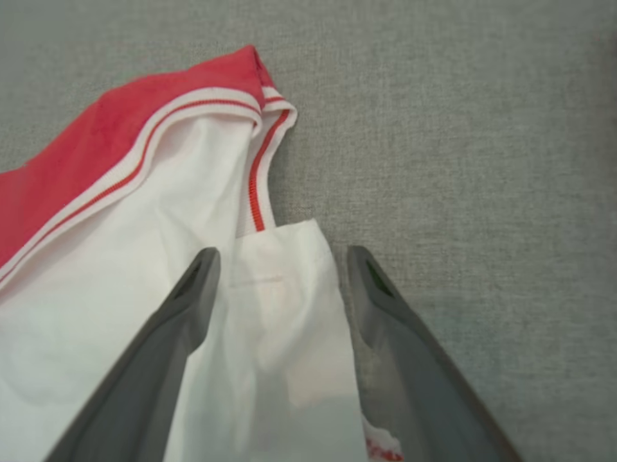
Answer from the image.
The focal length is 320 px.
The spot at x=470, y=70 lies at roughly 5.4 inches from the camera.
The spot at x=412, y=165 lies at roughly 5.1 inches from the camera.
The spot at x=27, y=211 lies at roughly 5.5 inches from the camera.
